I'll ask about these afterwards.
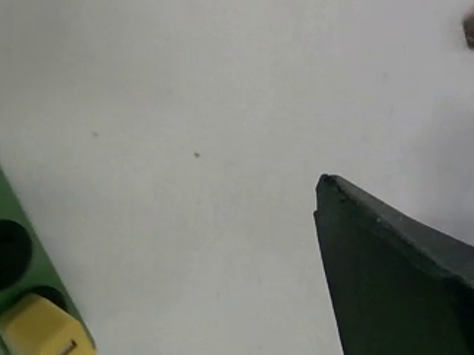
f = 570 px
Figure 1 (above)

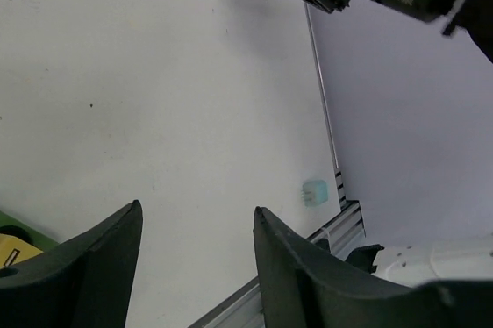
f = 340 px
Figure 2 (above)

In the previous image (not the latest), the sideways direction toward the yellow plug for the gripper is left.
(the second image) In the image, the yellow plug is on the left.
